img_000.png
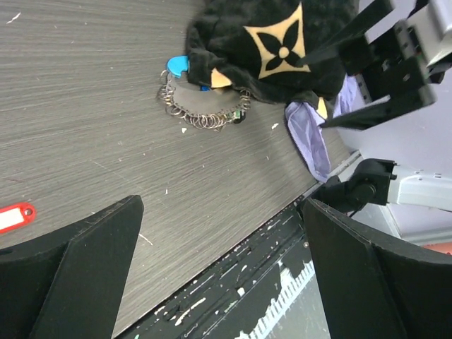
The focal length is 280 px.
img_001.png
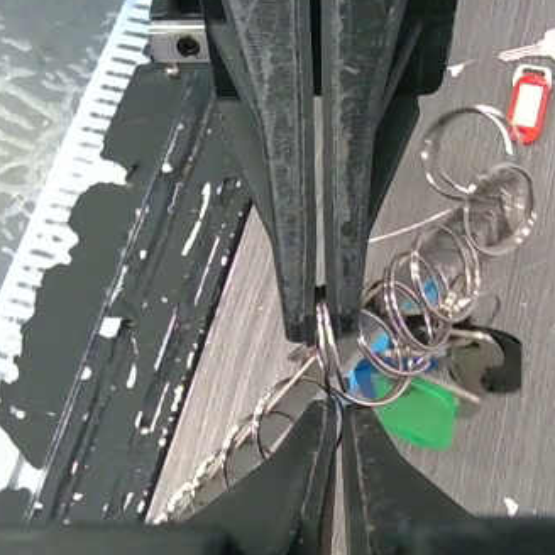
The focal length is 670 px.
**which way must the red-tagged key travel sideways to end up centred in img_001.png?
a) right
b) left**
b

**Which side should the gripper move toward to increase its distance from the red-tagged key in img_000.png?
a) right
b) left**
a

